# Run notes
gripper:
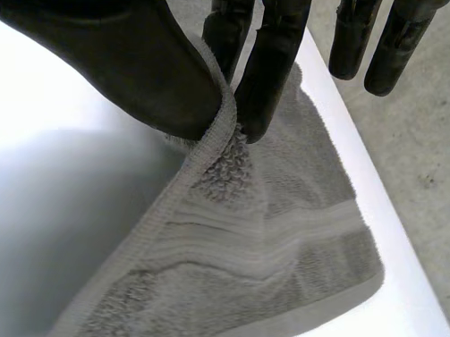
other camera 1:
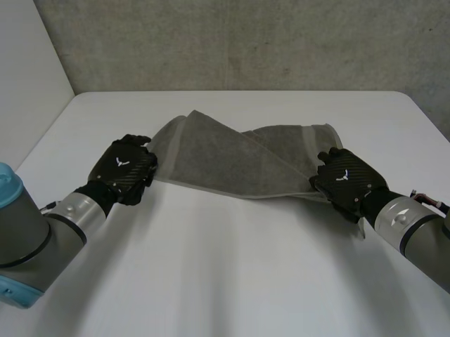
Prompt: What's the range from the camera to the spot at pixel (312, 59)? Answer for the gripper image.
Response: Approximately 0.663 m.

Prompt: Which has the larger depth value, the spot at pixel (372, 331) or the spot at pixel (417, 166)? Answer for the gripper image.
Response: The spot at pixel (417, 166).

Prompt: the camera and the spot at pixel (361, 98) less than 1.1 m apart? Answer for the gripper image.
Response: Yes.

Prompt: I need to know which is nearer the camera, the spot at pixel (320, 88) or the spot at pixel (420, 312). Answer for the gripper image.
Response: The spot at pixel (420, 312).

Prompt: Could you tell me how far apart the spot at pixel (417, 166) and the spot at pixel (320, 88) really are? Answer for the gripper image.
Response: Approximately 0.219 m.

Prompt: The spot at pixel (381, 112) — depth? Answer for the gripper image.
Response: Approximately 0.650 m.

